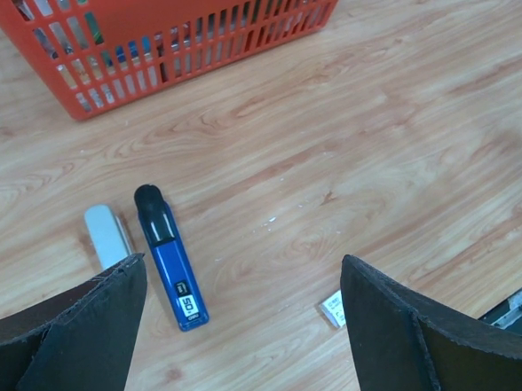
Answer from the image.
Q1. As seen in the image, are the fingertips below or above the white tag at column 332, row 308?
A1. In the image, the fingertips are above the white tag at column 332, row 308.

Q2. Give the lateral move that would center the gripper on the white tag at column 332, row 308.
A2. The lateral move that lines the hand up with the white tag at column 332, row 308 is 91 millimetres right.

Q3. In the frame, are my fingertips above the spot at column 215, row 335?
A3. Yes.

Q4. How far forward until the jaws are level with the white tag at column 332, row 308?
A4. Only counting the approach direction, the white tag at column 332, row 308 is forward of the fingertip plane by 97 millimetres.

